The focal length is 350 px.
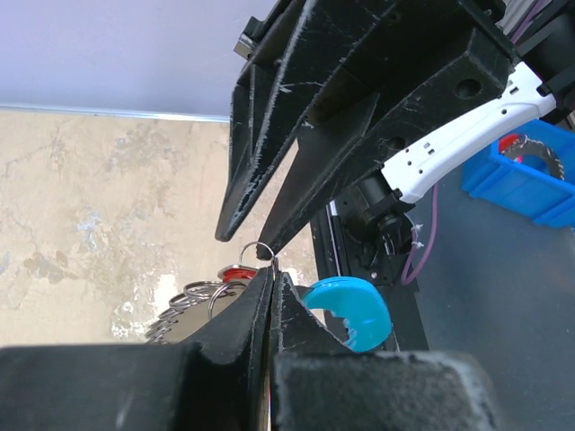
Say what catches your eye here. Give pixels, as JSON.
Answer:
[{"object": "red-part key", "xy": [239, 272]}]

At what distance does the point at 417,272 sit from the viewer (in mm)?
574

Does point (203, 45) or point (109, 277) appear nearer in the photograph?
point (109, 277)

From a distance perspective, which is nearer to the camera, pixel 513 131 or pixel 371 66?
pixel 371 66

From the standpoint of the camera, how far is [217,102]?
69.4 centimetres

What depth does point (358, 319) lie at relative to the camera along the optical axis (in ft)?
0.644

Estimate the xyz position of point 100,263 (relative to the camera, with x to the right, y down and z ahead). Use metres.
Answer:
(-0.274, 0.064, 0.494)

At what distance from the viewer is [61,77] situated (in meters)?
0.608

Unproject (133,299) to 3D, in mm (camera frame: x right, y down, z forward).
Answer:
(-220, 112, 479)

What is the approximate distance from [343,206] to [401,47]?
49.5 cm

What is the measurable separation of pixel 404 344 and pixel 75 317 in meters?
0.460

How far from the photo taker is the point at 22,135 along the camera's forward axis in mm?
569

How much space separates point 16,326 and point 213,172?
34.6 centimetres

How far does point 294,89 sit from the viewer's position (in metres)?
0.121

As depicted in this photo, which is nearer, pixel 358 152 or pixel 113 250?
pixel 358 152

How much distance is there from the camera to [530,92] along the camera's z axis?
35.7 centimetres

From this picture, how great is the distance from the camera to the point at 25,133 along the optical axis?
572mm

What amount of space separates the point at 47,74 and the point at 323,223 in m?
0.544
